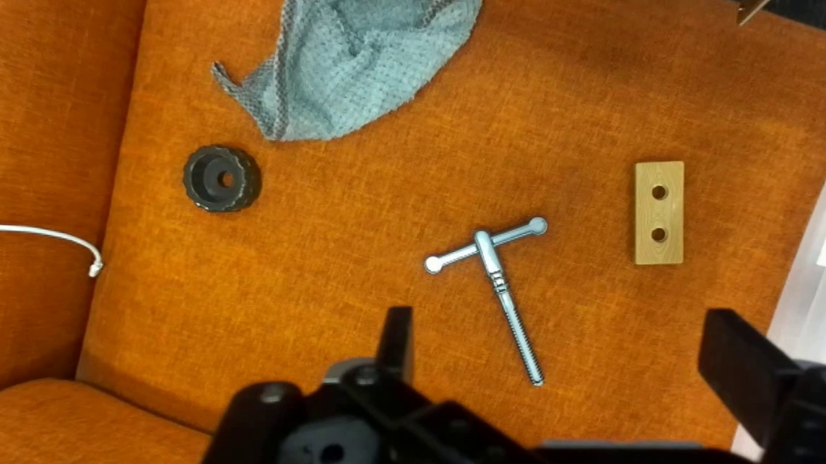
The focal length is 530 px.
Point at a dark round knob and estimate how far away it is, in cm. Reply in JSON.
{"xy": [209, 176], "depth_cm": 49.9}
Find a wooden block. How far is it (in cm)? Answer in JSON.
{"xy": [659, 213], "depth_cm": 45.4}
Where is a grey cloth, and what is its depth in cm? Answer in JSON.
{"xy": [360, 73], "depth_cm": 45.6}
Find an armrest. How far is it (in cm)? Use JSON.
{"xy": [57, 108], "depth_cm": 47.3}
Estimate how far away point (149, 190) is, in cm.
52.3
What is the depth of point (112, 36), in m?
0.50
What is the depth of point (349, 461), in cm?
11.5
